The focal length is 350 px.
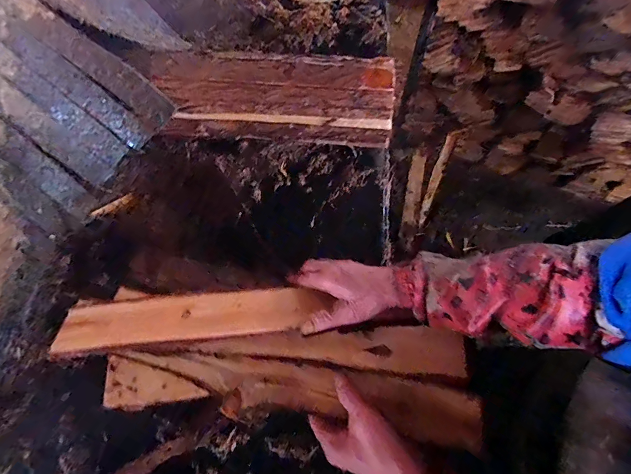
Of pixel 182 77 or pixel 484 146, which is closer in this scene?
pixel 182 77

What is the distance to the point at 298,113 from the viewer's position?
569 millimetres

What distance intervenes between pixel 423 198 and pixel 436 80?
0.479m

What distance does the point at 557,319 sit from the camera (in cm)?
34.4

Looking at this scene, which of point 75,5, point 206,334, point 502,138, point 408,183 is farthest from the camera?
point 408,183

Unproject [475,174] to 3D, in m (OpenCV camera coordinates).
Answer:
(0.652, -0.252, 1.430)

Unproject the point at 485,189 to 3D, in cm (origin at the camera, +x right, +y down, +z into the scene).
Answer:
(70.5, -19.6, 145.1)

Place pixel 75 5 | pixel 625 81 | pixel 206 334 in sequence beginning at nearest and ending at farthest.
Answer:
pixel 206 334, pixel 75 5, pixel 625 81

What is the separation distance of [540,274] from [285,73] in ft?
1.497

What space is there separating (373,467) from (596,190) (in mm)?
1374

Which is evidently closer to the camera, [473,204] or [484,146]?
[484,146]

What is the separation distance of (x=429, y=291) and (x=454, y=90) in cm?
102.3

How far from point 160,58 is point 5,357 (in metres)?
0.483

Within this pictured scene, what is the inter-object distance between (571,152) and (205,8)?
4.066 ft

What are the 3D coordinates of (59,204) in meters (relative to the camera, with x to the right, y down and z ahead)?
(-0.391, -0.050, 0.538)

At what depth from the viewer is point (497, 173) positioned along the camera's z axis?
139.6 centimetres

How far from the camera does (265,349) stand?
16.72 inches

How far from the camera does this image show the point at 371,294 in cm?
41.0

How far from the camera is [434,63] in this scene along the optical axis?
1.135 metres

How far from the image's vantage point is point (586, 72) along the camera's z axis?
1.005 metres

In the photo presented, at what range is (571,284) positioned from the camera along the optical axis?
1.090ft

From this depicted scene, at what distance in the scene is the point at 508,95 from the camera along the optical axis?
3.783ft
